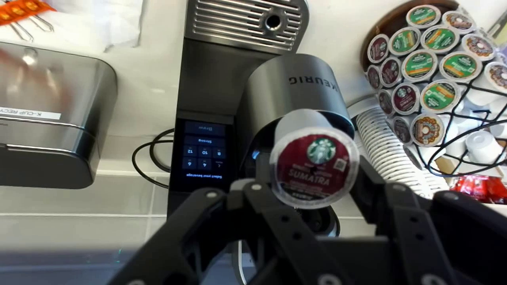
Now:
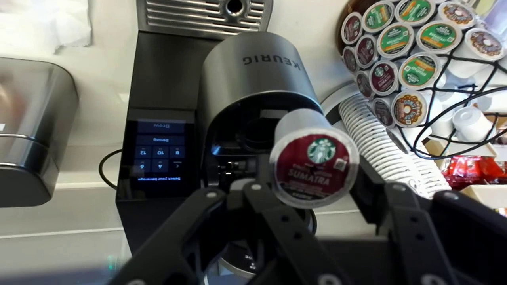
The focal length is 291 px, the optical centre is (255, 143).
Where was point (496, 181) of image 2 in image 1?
[501, 201]
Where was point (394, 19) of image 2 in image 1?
[420, 46]
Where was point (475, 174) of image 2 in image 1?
[481, 192]
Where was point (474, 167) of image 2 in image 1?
[481, 186]
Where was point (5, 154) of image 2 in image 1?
[59, 141]
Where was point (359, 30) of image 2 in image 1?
[385, 51]
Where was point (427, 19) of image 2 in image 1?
[451, 49]
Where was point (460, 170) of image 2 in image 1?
[468, 188]
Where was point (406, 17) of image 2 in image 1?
[431, 44]
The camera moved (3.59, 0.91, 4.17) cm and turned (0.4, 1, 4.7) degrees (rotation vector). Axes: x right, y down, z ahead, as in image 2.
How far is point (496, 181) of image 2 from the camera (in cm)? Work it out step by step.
Match in image 1: (501, 201)
Lens distortion: small
Corrected for the turn = (501, 201) rotated by (-0.4, -1, -4.7) degrees = (497, 182)
Parallax in x = 497 − 496 = 1 px, too small to triangulate
Depth by eye ≈ 76.1 cm
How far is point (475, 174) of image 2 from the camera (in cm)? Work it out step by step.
Match in image 1: (481, 192)
Lens distortion: small
Corrected for the turn = (481, 192) rotated by (-0.4, -1, -4.7) degrees = (476, 175)
Parallax in x = 476 − 475 = 1 px, too small to triangulate
Depth by eye ≈ 75.2 cm
